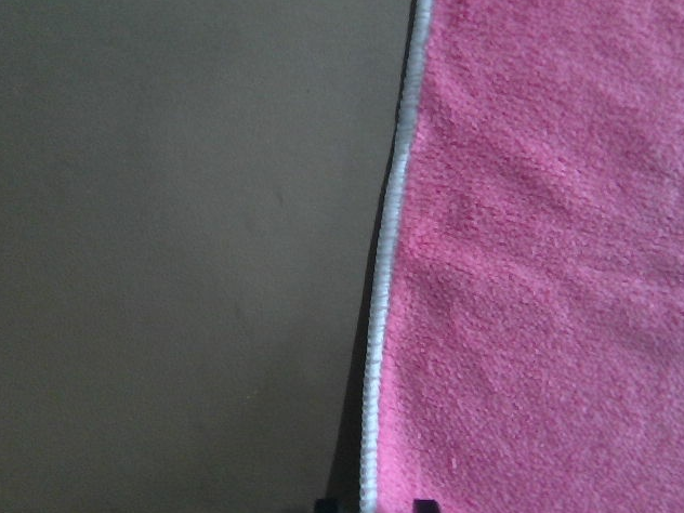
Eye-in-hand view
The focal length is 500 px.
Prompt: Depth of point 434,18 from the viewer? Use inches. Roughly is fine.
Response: Depth: 7 in.

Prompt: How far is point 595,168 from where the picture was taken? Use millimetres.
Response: Estimated at 182 mm.

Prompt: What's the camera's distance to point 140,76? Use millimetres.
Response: It's roughly 168 mm from the lens.

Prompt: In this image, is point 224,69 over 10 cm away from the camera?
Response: Yep.

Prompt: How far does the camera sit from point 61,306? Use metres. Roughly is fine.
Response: The camera is 0.16 m from point 61,306.

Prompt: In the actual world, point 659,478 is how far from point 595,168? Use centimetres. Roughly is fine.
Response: ~11 cm

